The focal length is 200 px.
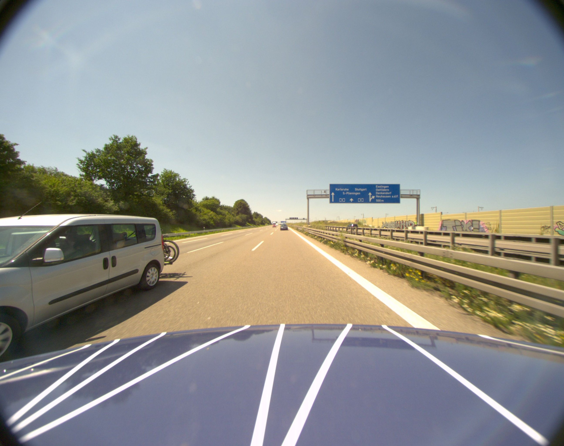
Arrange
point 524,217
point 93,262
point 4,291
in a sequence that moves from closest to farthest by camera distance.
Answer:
point 4,291
point 93,262
point 524,217

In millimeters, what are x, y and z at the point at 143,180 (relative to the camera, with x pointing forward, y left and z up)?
(28210, 19883, 6323)

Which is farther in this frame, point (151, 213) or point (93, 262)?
point (151, 213)

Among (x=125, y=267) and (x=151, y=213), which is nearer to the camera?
(x=125, y=267)

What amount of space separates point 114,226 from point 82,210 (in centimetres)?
2203

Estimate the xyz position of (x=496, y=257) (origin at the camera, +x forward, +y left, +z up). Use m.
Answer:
(5.73, -6.19, -0.95)

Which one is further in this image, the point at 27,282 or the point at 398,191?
the point at 398,191

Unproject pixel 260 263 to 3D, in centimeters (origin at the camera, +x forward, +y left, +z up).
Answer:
(842, 98, -164)

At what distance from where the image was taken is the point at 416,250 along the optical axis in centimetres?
739

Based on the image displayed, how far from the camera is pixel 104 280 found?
361 centimetres

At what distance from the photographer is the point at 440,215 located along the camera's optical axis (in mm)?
35980

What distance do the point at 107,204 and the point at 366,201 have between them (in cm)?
4033

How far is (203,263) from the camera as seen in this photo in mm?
8849

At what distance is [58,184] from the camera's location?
17.6 meters

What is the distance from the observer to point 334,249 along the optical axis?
465 inches

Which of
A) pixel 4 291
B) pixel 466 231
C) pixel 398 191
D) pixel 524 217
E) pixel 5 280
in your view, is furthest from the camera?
pixel 398 191

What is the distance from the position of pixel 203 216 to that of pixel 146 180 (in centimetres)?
1892

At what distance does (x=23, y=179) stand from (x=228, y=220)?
4583cm

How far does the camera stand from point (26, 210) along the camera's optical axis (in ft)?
49.6

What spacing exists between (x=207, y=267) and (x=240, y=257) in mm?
2272

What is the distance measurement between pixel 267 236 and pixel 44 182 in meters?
21.9

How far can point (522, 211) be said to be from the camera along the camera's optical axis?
76.6ft

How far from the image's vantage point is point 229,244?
17130 millimetres
